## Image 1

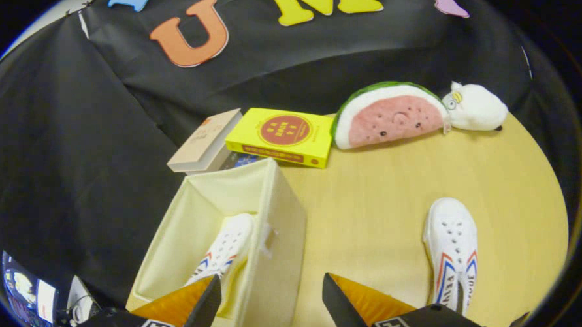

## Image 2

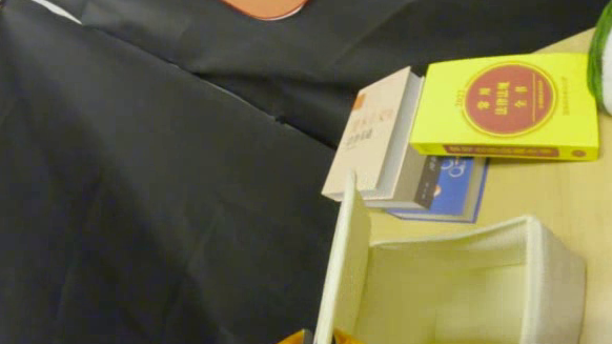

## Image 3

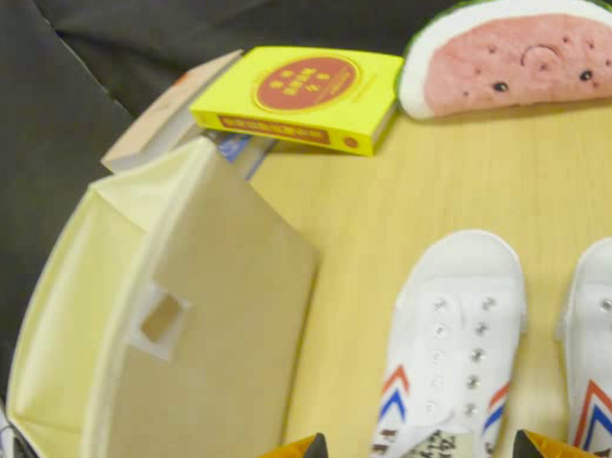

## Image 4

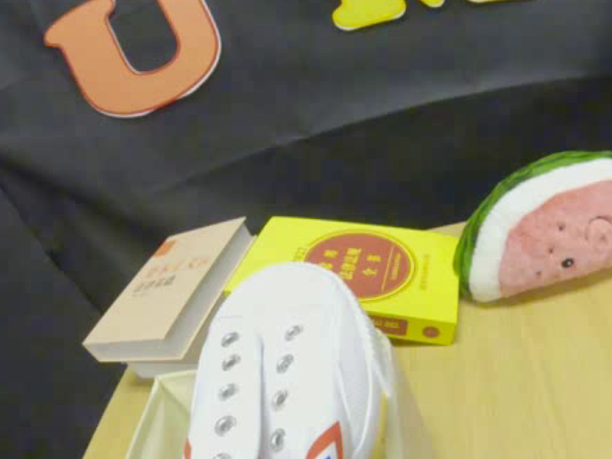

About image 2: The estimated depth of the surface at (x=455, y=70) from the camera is 19 inches.
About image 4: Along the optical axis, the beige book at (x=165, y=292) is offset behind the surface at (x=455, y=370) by 6 inches.
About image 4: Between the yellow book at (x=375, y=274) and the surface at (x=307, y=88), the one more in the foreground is the yellow book at (x=375, y=274).
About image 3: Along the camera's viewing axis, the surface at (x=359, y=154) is 17 inches out.
